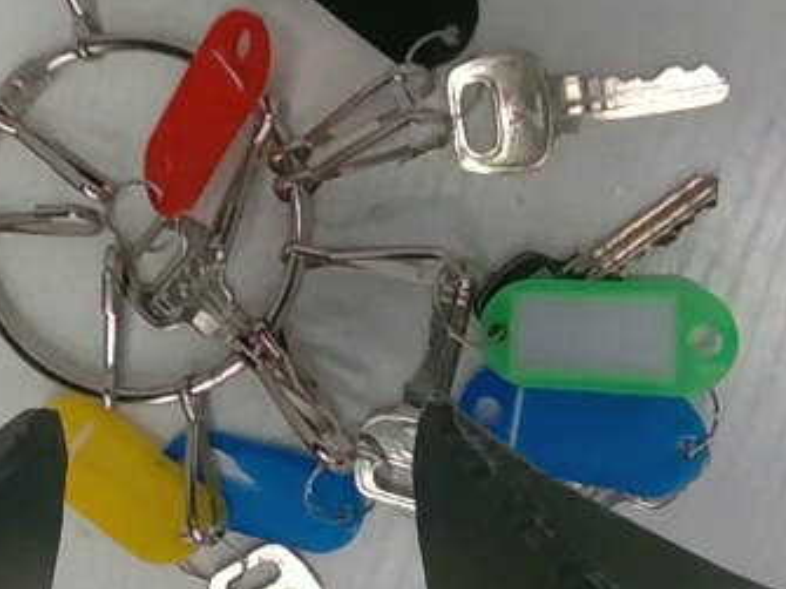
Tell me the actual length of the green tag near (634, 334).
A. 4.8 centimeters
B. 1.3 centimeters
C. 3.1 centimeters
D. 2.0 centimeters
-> A
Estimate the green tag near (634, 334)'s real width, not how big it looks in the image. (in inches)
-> 0.9 inches
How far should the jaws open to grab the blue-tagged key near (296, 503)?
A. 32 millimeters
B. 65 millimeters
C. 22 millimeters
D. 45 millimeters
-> C
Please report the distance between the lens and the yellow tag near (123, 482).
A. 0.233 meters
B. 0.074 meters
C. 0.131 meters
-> A
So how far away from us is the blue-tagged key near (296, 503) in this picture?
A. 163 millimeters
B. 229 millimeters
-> B
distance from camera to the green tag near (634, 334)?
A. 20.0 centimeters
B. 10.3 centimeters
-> A
